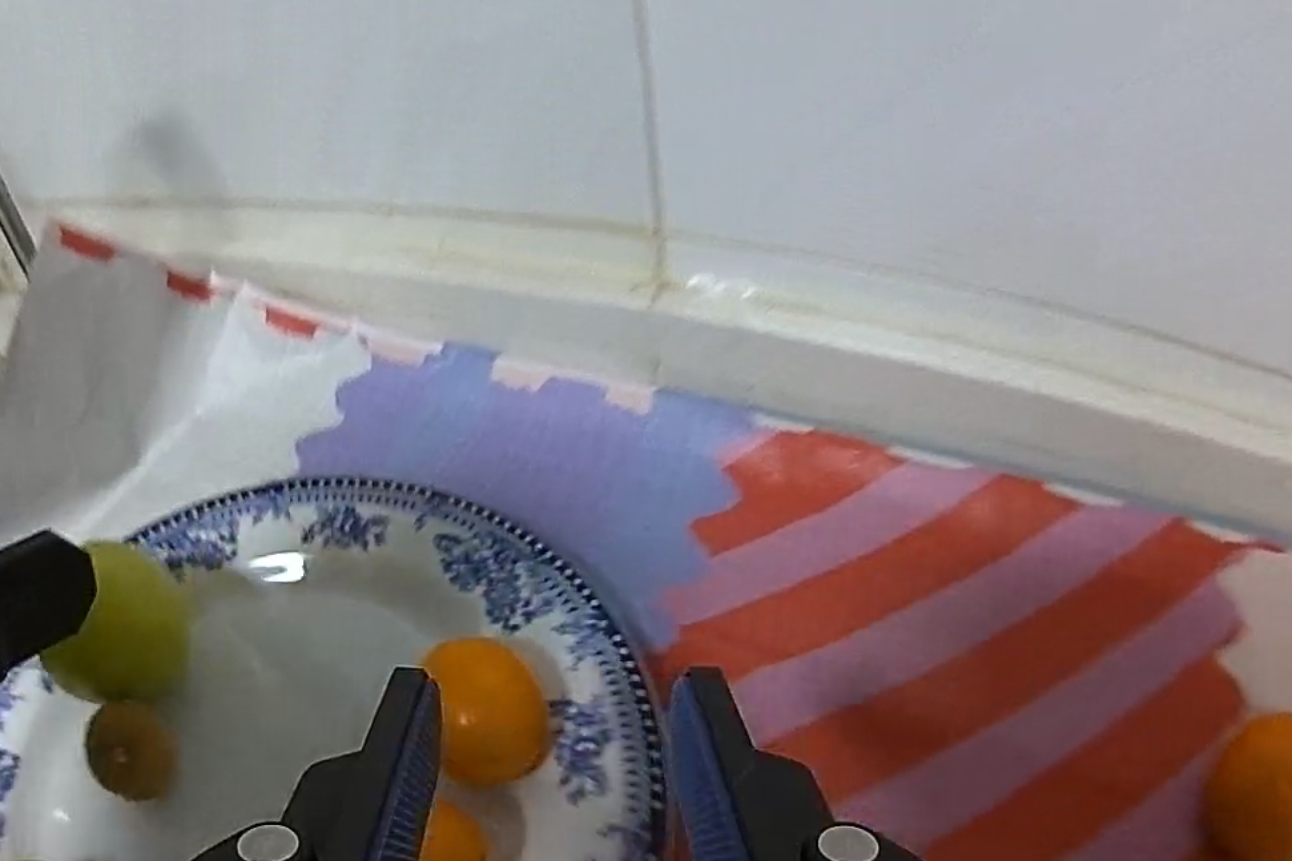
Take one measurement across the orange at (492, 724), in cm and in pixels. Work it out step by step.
Actual span: about 3.6 cm
Edge pixels: (476, 638), (504, 783)
Apparent span = sqrt((504 - 476)^2 + (783 - 638)^2) = 148 px
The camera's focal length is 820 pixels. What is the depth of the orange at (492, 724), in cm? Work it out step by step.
Distance = focal length * actual span / apparent span = 820 * 3.6 / 148 = 19.9 cm
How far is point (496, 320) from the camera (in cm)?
29.2
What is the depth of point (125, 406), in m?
0.31
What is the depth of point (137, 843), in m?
0.19
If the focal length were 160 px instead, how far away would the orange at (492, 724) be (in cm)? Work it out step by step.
Distance = focal length * actual span / apparent span = 160 * 3.6 / 148 = 3.9 cm
